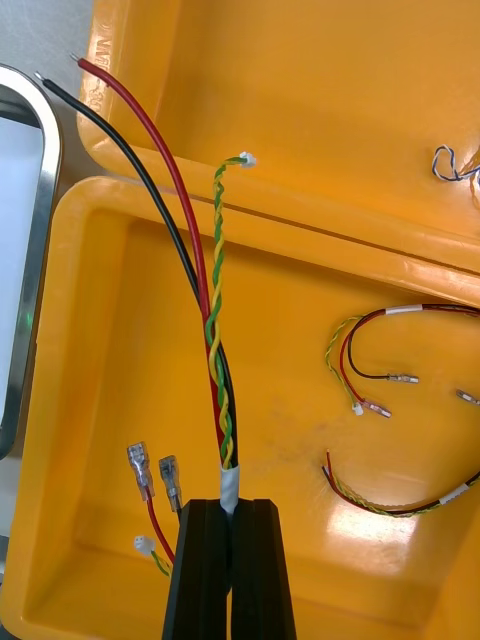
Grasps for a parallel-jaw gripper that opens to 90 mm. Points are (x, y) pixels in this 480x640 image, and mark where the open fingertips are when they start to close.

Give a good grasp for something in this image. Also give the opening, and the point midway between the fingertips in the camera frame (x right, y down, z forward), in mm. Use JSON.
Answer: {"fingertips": [[126, 539], [187, 526]], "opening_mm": 50, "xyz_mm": [-58, 165, 303]}

